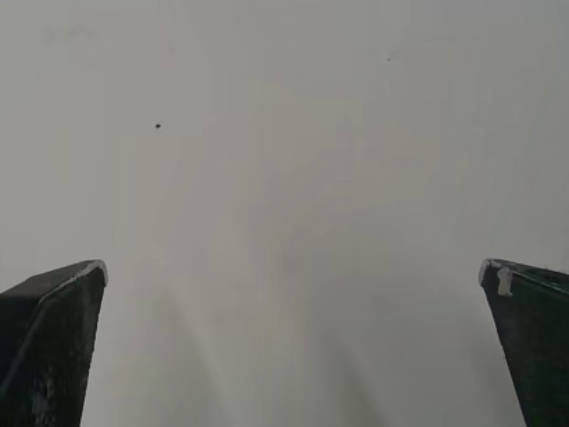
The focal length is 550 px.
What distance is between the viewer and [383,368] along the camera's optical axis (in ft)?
0.464

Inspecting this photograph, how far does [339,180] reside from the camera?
0.170m

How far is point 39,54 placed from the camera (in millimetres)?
195

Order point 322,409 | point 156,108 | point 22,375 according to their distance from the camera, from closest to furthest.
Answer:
point 22,375, point 322,409, point 156,108

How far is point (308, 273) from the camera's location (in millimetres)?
155

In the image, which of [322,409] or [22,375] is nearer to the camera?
[22,375]

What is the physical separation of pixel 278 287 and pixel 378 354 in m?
0.032

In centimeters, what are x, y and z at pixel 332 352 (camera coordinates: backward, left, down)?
(-14.4, -1.3, 3.7)

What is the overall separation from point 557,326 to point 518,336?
0.011 meters

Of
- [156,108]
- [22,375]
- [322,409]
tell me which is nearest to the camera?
[22,375]

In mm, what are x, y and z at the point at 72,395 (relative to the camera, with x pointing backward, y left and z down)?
(-79, 32, 28)

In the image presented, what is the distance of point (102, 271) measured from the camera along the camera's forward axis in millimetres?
99

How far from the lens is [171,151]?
0.174m

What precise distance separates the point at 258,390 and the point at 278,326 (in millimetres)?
18

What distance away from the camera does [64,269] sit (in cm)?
9.3

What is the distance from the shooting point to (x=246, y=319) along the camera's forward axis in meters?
0.149

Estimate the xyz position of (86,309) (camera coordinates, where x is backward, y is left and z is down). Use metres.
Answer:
(-0.089, 0.034, 0.016)

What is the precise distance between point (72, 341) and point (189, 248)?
0.078m

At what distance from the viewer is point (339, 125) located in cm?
18.0

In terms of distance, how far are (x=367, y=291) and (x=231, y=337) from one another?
39mm

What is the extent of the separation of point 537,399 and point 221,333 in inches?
3.28

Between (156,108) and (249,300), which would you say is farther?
(156,108)
